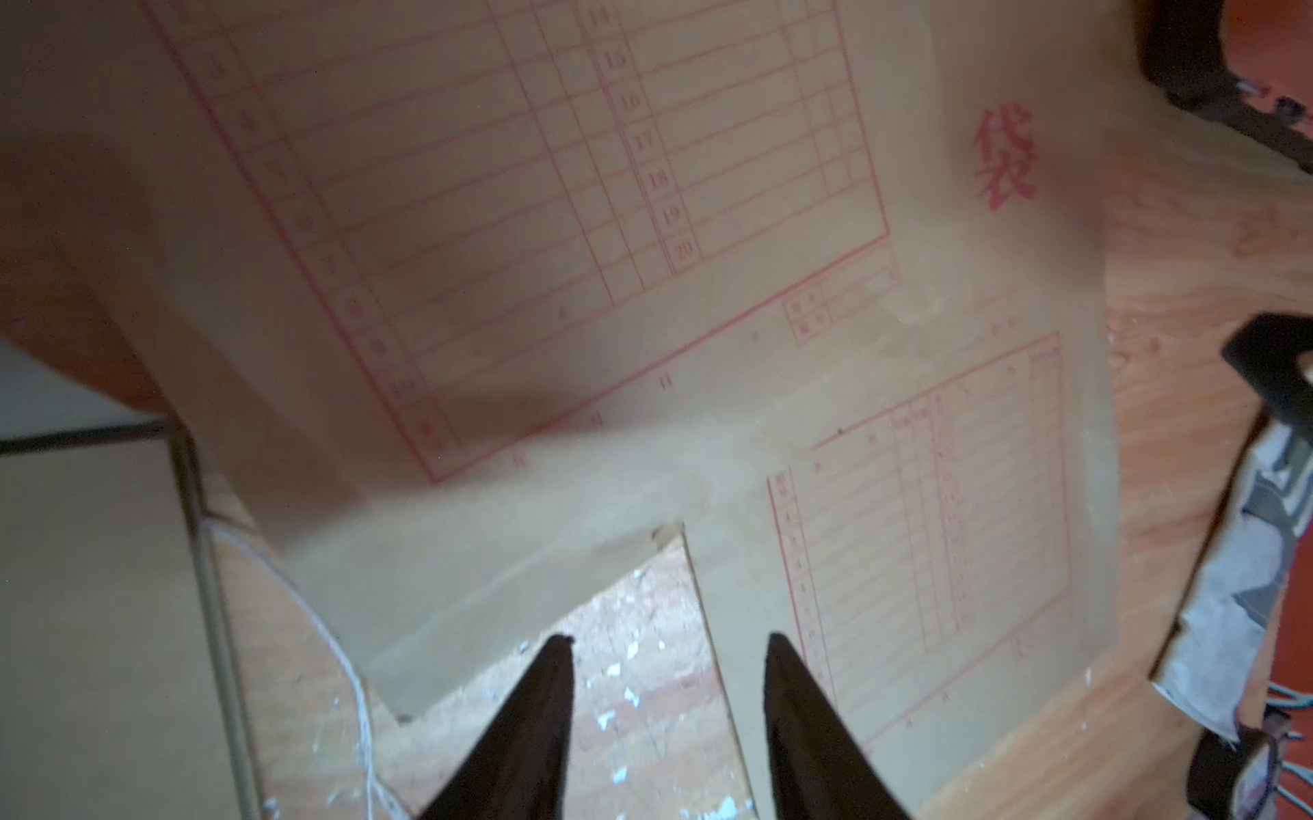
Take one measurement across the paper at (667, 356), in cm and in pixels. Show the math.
True span ≈ 36.4 cm
Endpoints: (141, 356), (1103, 356)
Apparent span = 1103 - 141 = 962 px
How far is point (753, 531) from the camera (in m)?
0.167
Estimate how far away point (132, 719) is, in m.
0.106
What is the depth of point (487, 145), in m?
0.117
